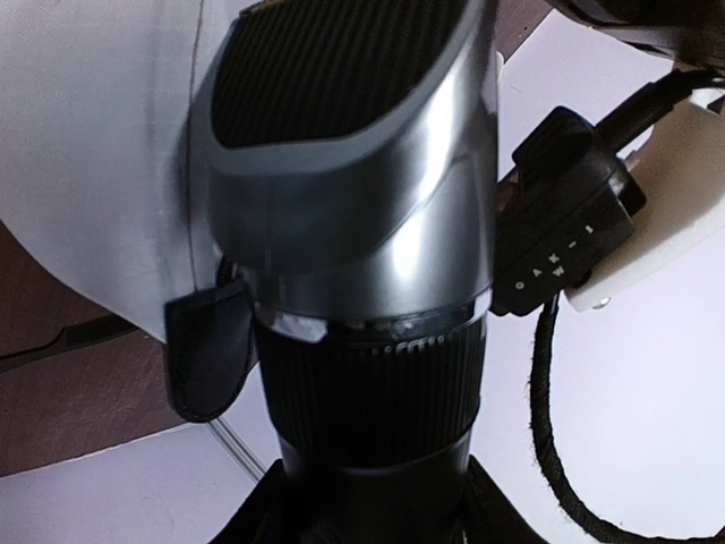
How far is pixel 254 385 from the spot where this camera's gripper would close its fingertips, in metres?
0.68

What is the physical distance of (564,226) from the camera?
7.0 cm

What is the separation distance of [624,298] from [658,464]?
1.047 ft

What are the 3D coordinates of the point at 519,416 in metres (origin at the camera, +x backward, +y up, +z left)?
(-0.573, -0.244, -0.251)

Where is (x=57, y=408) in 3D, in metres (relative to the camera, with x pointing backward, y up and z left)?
(-0.301, -0.150, 0.335)

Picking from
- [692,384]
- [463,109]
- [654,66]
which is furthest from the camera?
[654,66]

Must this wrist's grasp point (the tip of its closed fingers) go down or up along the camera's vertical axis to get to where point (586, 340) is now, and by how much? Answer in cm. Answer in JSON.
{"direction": "down", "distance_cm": 6.1}

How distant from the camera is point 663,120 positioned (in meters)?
0.06

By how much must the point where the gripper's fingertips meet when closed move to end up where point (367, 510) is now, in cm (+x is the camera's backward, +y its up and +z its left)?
(3.1, 1.0, 0.2)

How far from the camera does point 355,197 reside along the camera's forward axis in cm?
4.5

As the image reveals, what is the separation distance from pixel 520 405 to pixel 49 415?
2.169 ft

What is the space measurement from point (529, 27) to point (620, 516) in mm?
896

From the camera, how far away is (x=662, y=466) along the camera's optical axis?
486mm

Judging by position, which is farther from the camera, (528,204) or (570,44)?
(570,44)

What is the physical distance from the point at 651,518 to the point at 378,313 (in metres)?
0.82

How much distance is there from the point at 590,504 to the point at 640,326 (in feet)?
1.08

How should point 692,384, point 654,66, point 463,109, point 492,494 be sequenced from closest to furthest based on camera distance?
point 463,109
point 492,494
point 692,384
point 654,66

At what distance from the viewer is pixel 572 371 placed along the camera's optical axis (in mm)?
553

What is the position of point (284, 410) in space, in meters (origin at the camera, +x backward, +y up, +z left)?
(-0.061, -0.024, 0.014)

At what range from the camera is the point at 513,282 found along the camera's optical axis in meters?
0.08

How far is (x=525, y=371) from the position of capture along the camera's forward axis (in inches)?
22.67

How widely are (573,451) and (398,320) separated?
2.201 ft

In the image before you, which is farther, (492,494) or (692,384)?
(692,384)

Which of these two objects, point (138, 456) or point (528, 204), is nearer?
point (528, 204)

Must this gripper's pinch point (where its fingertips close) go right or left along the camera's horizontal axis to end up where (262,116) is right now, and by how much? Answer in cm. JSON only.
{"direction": "left", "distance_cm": 1.6}

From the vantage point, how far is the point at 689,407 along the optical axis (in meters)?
0.48

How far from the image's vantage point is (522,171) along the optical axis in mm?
85
